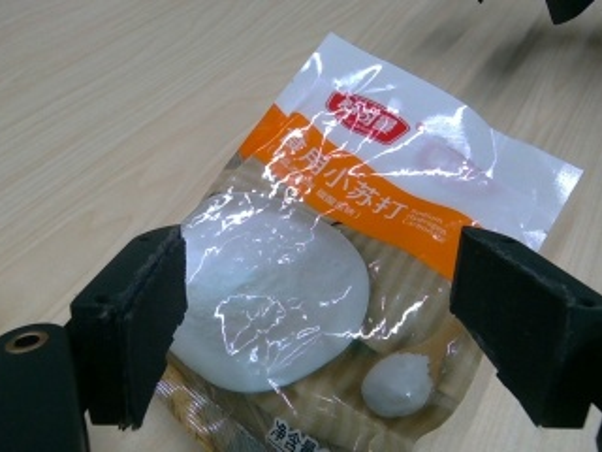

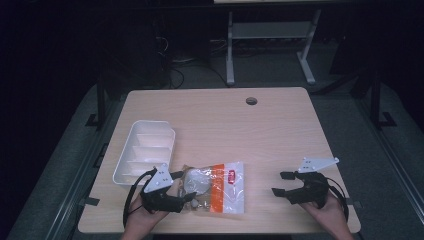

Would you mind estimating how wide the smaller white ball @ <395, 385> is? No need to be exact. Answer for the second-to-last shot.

26 millimeters

